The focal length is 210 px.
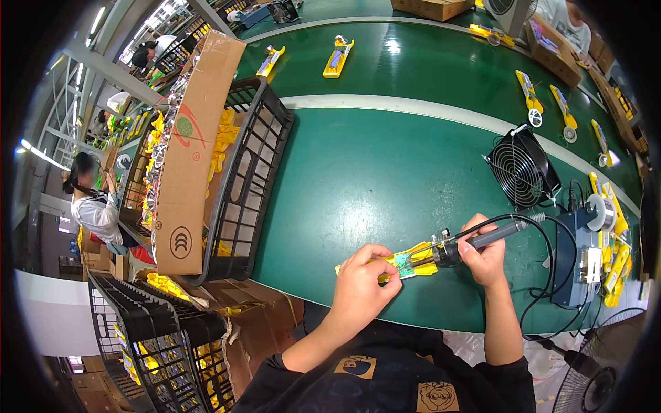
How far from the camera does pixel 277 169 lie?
422mm

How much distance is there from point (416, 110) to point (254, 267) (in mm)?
467

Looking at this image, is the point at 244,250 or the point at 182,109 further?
the point at 244,250

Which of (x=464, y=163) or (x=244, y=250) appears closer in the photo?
(x=464, y=163)

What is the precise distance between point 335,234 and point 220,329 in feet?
1.11

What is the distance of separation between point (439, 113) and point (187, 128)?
17.91 inches

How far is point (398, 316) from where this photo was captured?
12.82 inches

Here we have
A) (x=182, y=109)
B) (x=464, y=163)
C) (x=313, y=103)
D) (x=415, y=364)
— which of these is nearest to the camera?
(x=182, y=109)

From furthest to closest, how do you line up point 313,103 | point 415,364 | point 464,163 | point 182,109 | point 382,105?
point 313,103
point 382,105
point 464,163
point 415,364
point 182,109

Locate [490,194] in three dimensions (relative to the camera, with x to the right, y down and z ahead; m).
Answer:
(0.285, -0.052, 0.308)

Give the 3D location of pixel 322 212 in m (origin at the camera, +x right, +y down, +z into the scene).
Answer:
(-0.022, -0.019, 0.387)

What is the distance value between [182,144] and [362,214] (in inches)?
12.32

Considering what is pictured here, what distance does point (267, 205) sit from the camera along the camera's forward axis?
0.42m

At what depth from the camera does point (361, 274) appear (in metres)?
0.26

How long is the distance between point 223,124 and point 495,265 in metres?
0.60

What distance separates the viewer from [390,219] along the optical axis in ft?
1.16

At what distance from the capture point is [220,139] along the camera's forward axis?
1.388 ft

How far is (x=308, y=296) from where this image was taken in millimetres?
363

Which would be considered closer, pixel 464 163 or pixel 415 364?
pixel 415 364

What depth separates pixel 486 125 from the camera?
322 mm

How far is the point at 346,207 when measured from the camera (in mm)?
379

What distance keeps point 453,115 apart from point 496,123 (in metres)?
0.11

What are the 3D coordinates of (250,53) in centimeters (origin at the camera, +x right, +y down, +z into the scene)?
(-41.4, -82.9, 71.9)
